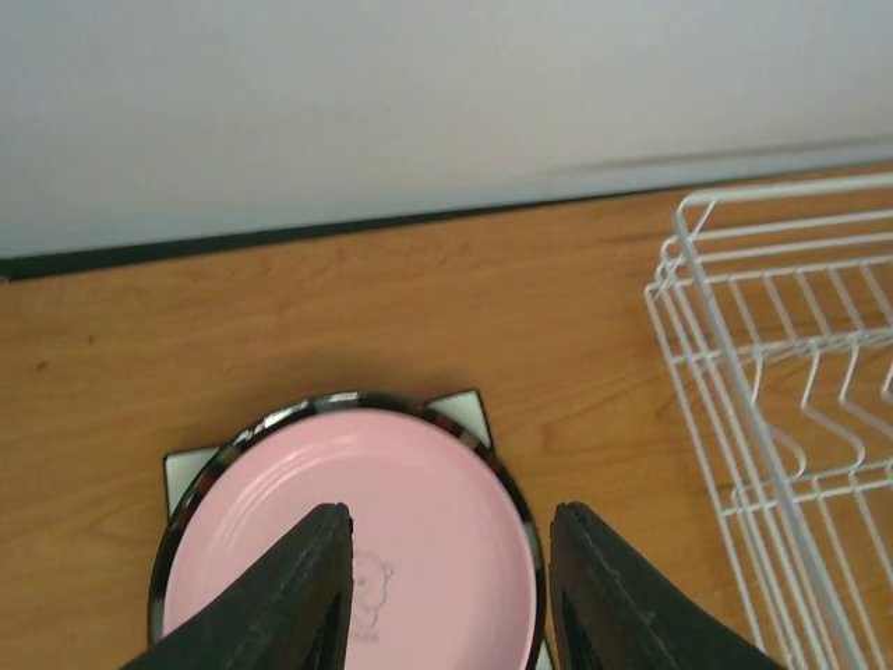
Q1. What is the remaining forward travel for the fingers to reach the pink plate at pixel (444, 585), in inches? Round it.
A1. 6 inches forward.

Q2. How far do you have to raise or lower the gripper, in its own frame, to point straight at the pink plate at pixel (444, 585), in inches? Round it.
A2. 8 inches down.

